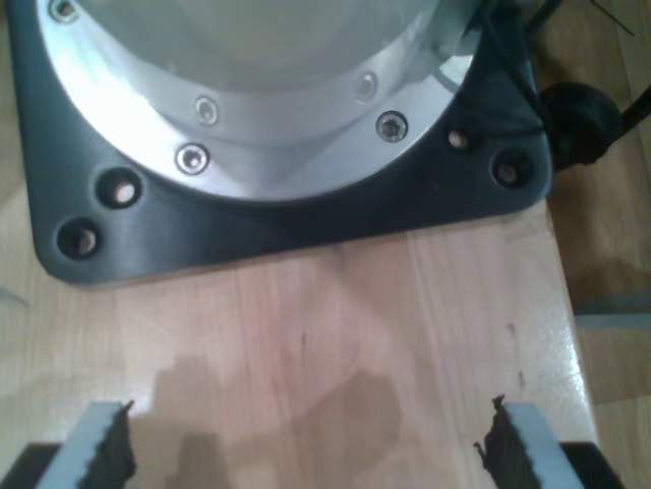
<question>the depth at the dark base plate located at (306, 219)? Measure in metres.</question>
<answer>0.176 m.</answer>
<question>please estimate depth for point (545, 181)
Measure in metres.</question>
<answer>0.180 m.</answer>
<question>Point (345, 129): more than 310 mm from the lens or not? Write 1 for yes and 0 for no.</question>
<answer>0</answer>
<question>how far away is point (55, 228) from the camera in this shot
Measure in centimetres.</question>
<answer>17.2 cm.</answer>
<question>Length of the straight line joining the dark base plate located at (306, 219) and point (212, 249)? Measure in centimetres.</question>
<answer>2.8 cm.</answer>
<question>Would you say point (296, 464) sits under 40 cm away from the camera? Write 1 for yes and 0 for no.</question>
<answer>1</answer>
